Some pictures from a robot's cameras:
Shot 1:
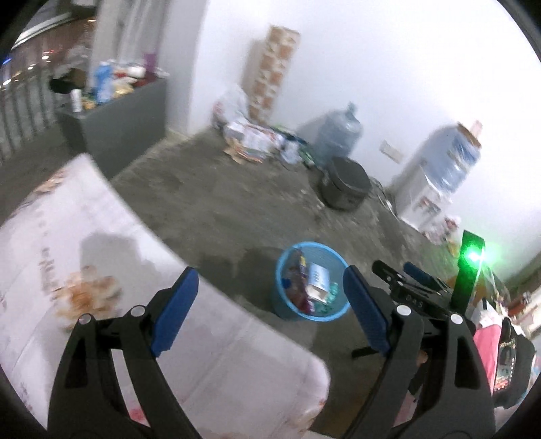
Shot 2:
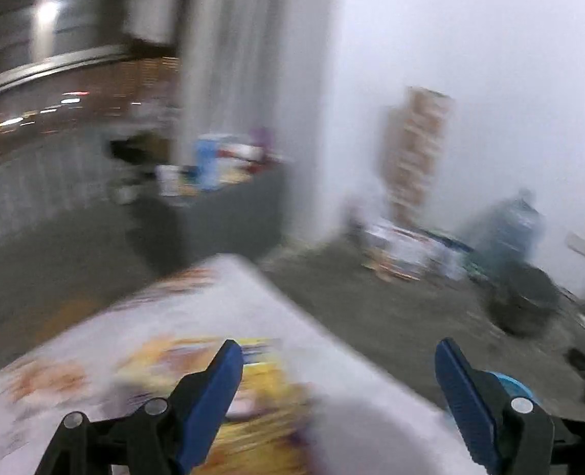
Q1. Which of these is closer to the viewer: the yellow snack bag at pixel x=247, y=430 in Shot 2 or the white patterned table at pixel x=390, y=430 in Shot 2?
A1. the yellow snack bag

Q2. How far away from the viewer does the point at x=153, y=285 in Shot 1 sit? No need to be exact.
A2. roughly 21 cm

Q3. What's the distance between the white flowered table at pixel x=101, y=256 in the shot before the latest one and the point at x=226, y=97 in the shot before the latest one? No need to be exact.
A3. roughly 131 cm

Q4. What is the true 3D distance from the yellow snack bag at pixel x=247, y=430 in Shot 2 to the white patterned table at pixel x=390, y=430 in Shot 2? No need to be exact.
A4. roughly 16 cm

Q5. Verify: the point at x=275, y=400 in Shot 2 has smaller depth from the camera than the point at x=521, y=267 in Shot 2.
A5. yes

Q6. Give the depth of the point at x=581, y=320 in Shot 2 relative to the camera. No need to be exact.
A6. roughly 100 cm

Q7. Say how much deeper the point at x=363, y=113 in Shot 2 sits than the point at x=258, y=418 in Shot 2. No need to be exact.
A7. roughly 122 cm

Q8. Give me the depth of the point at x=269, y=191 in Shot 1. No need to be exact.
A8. roughly 108 cm

